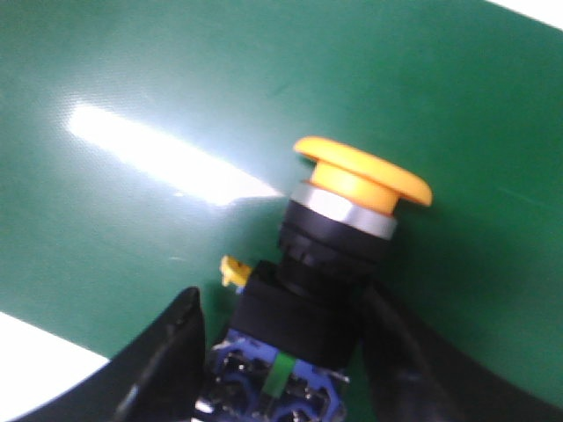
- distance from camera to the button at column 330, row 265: 10.5 centimeters
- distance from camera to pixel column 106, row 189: 14.0 centimeters
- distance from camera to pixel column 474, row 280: 13.7 centimeters
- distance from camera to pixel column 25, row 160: 14.1 centimeters
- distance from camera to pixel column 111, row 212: 14.0 centimeters
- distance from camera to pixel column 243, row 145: 14.0 centimeters
